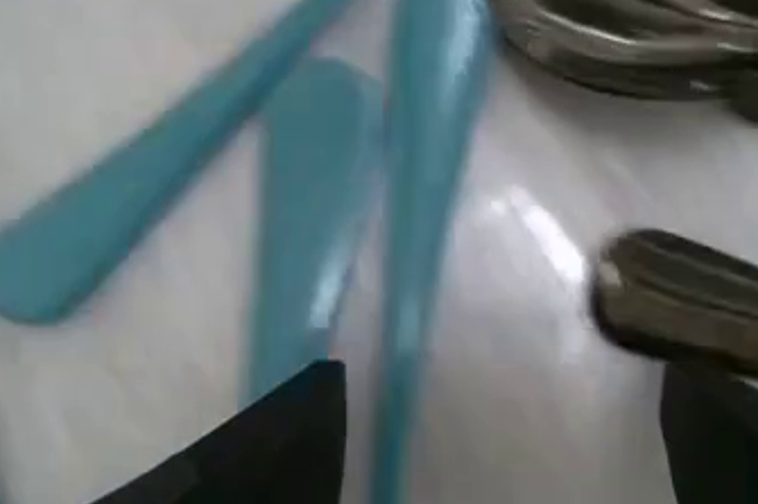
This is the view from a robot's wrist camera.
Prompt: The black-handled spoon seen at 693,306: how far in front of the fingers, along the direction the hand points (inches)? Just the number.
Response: 0.4

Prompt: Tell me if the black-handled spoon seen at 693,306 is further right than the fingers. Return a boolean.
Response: True

